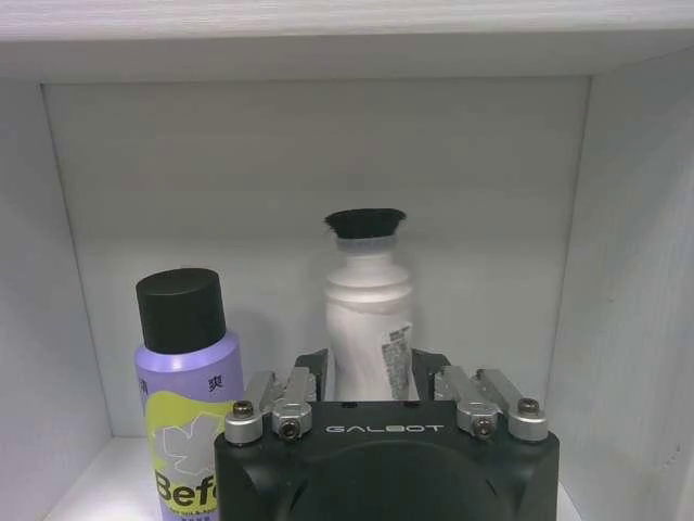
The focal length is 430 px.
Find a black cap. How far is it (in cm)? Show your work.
Location: (181, 312)
Edges: (141, 317), (221, 304)
Size in pixels = √((221 − 141)² + (317 − 304)²) = 81 px
Real size ≈ 3.2 cm
Distance = focal length × real size ÷ size in pixels = 430 × 3.2 ÷ 81 = 17.0 cm
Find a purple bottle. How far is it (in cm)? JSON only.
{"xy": [189, 357], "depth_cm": 17.6}
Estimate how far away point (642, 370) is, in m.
0.154
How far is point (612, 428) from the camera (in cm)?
17.3
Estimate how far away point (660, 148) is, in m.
0.148
